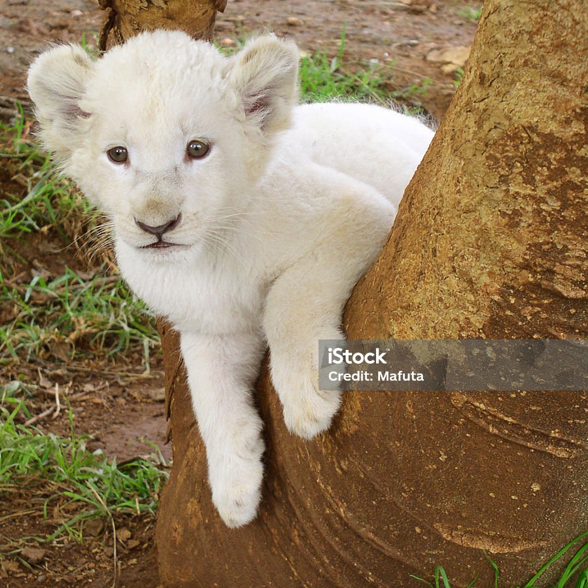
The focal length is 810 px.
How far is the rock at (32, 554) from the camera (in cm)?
361.1
